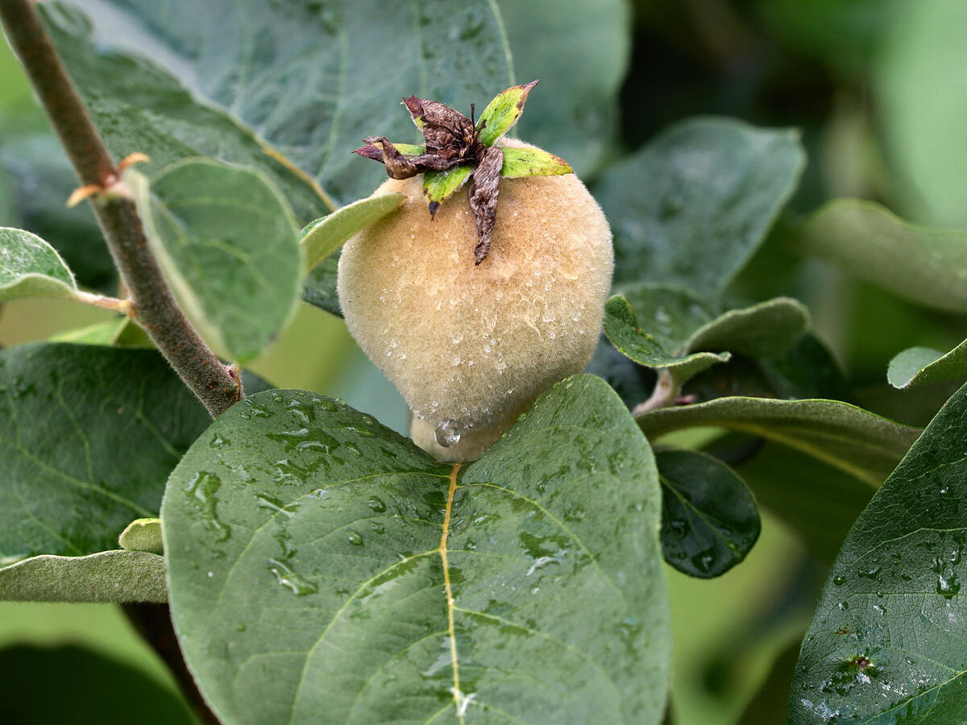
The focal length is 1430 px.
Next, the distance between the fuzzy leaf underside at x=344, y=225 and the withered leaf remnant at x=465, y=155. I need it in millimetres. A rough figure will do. 21 millimetres
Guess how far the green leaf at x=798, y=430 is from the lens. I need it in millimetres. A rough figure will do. 243 millimetres
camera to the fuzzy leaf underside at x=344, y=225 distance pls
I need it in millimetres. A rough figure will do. 203 millimetres
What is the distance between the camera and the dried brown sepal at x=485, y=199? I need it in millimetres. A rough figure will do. 204 millimetres
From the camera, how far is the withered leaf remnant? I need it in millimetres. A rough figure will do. 208 millimetres
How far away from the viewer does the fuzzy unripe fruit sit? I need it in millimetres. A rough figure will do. 204 millimetres
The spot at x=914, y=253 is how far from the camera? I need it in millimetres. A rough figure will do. 278 millimetres
